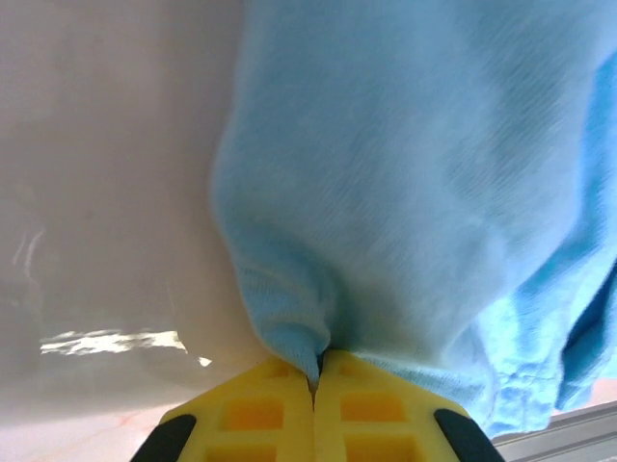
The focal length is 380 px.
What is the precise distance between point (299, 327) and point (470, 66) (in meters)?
0.063

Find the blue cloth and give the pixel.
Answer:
(415, 173)

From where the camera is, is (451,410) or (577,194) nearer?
(451,410)

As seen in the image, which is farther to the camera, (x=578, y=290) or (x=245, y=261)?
(x=578, y=290)

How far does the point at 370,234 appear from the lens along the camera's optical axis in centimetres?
7.9

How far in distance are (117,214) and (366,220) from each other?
1.80 inches

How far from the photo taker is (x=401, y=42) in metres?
0.064

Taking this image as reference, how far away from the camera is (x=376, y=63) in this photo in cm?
6.5

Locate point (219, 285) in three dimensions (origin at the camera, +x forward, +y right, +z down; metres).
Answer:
(0.074, -0.018, 0.011)

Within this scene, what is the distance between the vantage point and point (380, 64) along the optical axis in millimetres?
65

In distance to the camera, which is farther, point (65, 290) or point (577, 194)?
point (577, 194)

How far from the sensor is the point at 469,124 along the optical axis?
75 millimetres

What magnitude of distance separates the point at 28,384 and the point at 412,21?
0.098 metres

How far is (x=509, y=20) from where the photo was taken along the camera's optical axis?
0.219 feet

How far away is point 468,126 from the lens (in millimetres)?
75

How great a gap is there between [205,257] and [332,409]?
0.035 meters

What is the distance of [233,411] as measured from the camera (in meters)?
0.067

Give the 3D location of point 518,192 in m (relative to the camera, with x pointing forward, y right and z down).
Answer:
(0.083, 0.046, -0.009)
